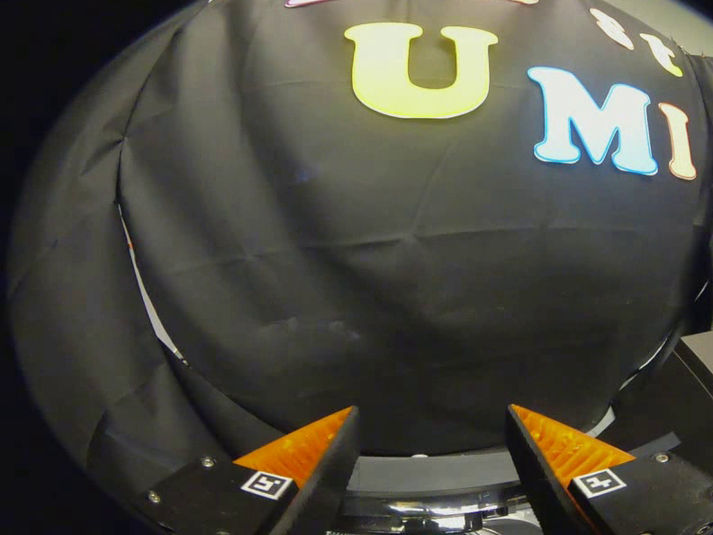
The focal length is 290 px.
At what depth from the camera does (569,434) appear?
0.082m

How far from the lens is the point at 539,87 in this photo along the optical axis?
0.445 metres

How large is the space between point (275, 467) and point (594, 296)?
2.727ft

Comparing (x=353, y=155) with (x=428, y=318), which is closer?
(x=353, y=155)

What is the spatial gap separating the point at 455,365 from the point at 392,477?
18.67 inches

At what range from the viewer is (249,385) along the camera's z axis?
643 millimetres

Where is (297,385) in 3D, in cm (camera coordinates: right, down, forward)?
(-16.1, 32.2, 66.5)

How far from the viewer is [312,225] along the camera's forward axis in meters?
0.559

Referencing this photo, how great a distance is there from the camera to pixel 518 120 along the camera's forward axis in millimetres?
484

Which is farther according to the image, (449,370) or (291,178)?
(449,370)

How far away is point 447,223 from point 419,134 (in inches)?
8.52

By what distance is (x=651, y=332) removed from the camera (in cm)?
60.7

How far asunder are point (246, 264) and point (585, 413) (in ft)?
4.285

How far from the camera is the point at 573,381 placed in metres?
0.696

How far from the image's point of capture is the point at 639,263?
20.97 inches

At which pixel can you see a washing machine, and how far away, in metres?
(432, 485), 0.239 metres

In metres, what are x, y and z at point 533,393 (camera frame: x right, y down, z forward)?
(0.529, 0.450, 0.713)

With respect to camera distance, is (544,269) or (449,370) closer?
(544,269)
